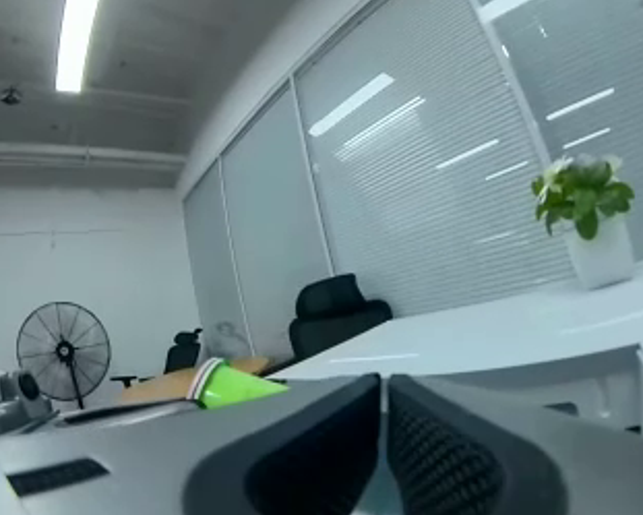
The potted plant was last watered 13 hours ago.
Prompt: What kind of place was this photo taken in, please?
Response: An office-like indoor room

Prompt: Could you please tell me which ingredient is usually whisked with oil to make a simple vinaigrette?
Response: Vinegar

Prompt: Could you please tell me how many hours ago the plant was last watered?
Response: 13 hours

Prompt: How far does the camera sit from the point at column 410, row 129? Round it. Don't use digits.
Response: One hundred fourteen centimetres

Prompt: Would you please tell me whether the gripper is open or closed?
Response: The gripper appears to be closed.

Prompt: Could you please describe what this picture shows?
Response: A gripper's dark fingers are in the foreground of an office-like room with a green cup-like object lying on its side, a potted plant on a white surface, black chairs, a large fan and glass partitions with blinds.

